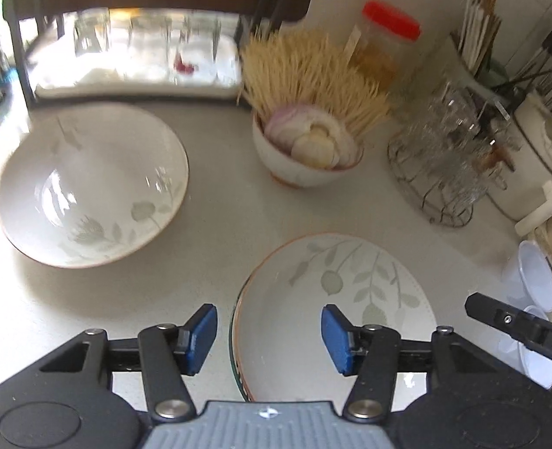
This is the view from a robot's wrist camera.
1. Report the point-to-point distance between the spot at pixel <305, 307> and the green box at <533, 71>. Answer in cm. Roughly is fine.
Not in frame
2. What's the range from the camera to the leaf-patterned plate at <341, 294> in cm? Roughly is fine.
About 30 centimetres
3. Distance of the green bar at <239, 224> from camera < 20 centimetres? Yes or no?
Green bar not found
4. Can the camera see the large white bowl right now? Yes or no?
Yes
